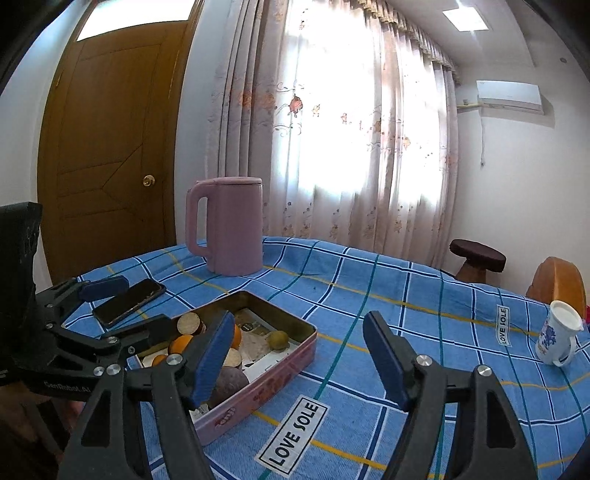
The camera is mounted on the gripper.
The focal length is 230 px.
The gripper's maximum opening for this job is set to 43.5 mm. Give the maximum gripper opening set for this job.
43.5 mm
For this photo, is the spot at pixel column 431, row 116 or the spot at pixel column 313, row 135 closer to the camera? Answer in JSON.
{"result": "spot at pixel column 313, row 135"}
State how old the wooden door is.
The photo doesn't show the door's age, so I can't tell.
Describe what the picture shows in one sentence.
Black robotic gripper jaws reach over a table with a blue checked cloth, holding a pink jug-like kettle, a phone, a white mug and a box of round, fruit-like items, in a room with a wooden door and a curtained window.
Please report the distance between the lens and the stool near column 478, row 259. In m, please. Roughly is fine. Answer in JSON.
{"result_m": 1.5}
What's the distance from my viewpoint to the tray near column 295, row 351? In m, please. Roughly is fine. Answer in JSON.
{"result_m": 0.2}
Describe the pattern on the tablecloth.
It has a checked pattern of white, dark blue, green and yellow lines on blue.
